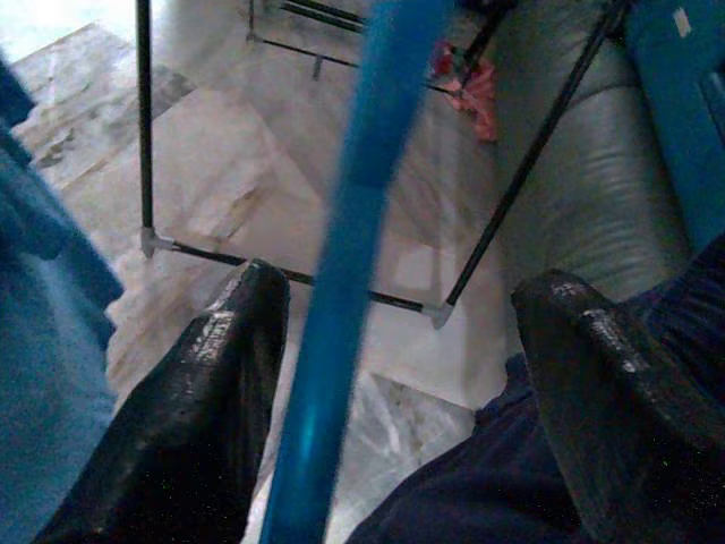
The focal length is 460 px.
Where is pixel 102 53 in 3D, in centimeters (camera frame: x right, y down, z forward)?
(-57.4, -46.9, 100.7)

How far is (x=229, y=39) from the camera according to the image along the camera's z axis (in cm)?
112.0

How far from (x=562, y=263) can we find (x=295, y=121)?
68.0cm

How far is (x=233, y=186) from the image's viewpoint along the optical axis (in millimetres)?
929

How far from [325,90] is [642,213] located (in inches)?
30.99

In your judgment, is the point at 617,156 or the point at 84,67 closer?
the point at 617,156

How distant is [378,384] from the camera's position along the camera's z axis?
2.703 feet

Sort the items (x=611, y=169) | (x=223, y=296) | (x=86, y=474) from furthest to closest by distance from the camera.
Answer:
(x=611, y=169) > (x=223, y=296) > (x=86, y=474)

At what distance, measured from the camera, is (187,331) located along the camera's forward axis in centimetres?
7.2

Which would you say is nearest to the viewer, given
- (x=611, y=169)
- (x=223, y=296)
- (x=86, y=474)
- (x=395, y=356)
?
(x=86, y=474)

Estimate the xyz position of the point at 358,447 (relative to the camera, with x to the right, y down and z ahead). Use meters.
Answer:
(-0.007, 0.305, 0.775)

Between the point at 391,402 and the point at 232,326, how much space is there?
785 millimetres

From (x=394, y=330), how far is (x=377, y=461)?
23.3 centimetres

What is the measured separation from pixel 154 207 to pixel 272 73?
45.8 centimetres

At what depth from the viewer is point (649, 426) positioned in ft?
0.19

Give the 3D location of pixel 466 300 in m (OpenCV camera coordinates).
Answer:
(0.209, 0.069, 0.926)

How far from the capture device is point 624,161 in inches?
24.61

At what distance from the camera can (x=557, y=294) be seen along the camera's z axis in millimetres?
83

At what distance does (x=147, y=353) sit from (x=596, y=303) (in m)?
0.78

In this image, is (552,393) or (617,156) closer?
(552,393)

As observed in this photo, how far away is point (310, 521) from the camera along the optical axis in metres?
0.07

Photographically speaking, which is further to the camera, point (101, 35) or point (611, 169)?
point (101, 35)

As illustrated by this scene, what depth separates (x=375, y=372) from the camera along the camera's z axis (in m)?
0.83
